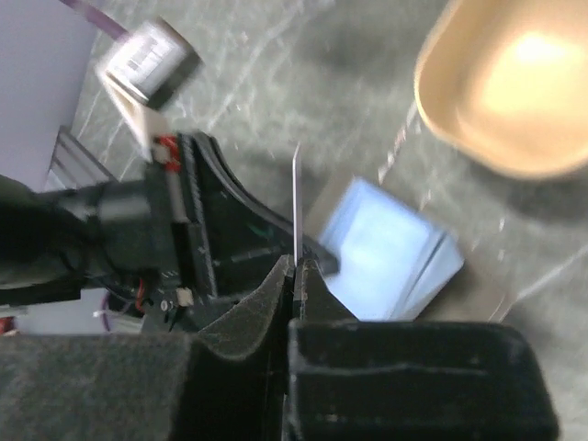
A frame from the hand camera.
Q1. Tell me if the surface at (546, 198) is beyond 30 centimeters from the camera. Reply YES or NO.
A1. NO

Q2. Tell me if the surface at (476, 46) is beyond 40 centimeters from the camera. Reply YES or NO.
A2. NO

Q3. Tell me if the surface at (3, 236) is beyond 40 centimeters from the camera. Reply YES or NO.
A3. NO

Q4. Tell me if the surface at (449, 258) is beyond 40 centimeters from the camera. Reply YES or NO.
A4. NO

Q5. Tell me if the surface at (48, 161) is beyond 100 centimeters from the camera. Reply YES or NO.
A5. NO

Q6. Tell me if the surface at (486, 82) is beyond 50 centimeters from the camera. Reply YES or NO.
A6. NO

